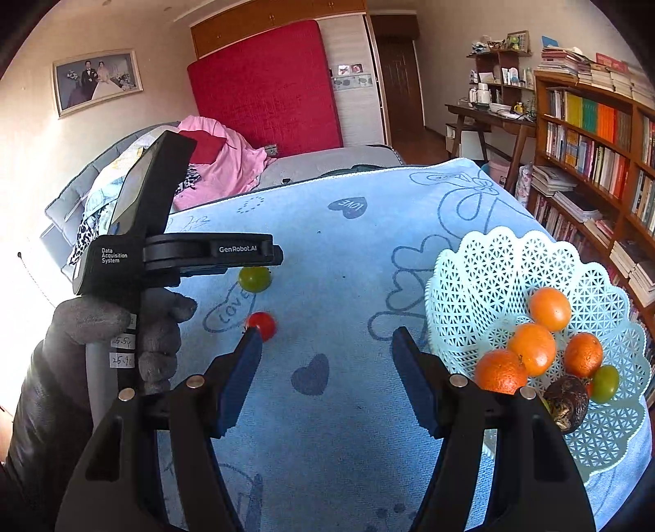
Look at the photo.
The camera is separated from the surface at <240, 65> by 2.25 m.
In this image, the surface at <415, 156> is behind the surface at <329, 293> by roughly 2.64 m.
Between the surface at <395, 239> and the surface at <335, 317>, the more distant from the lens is the surface at <395, 239>.
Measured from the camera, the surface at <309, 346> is 0.21 m away.
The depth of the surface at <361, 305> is 0.24 m.
